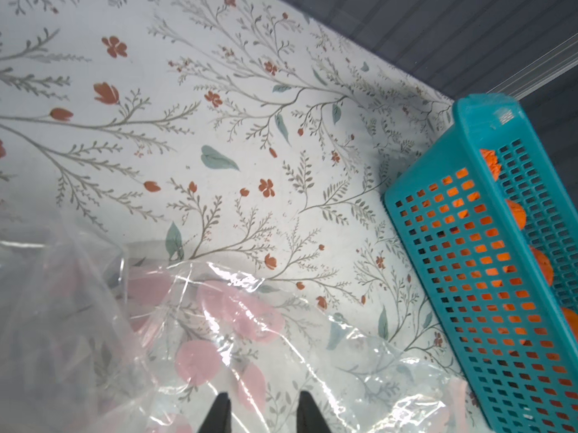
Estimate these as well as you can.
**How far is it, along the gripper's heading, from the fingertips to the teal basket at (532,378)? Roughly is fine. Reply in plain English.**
To be level with the teal basket at (532,378), the gripper must still advance 11 centimetres.

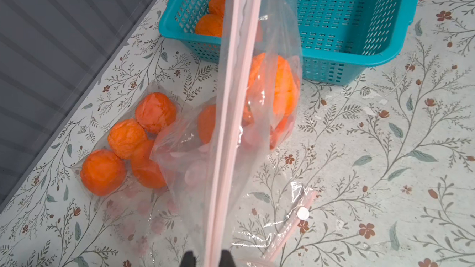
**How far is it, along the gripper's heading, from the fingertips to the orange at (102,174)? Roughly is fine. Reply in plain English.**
To be level with the orange at (102,174), the gripper must still advance 25 centimetres.

